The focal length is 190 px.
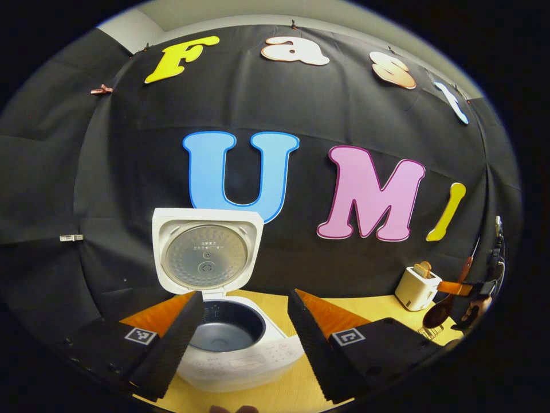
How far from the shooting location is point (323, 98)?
17.52 inches

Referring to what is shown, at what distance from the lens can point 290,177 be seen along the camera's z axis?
497 millimetres

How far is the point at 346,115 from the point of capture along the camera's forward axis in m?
0.452

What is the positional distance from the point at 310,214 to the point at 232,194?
0.234m

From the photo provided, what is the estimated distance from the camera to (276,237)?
54.2 cm

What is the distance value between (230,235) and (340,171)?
348 millimetres

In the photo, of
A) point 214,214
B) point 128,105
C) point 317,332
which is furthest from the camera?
point 128,105

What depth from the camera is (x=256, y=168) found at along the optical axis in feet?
1.627

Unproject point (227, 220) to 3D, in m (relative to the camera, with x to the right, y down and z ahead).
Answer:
(-0.098, 0.033, 0.365)

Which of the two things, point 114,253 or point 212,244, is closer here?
point 212,244

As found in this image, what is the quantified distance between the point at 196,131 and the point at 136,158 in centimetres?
25.4

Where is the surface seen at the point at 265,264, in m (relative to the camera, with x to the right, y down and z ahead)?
(-0.027, 0.217, 0.580)

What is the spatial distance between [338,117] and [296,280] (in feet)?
2.018

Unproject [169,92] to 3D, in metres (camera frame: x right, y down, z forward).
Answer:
(-0.344, -0.463, 0.439)

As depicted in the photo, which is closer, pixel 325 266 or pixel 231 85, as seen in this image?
pixel 231 85

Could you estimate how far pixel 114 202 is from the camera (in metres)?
0.498

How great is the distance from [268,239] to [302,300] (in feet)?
1.400

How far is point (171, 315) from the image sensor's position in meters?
0.084

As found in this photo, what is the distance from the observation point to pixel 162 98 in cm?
44.2

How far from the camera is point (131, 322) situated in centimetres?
6.0

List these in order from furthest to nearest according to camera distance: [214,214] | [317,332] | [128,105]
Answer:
[128,105]
[214,214]
[317,332]

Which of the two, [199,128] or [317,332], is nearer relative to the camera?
[317,332]

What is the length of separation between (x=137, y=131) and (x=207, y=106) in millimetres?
281
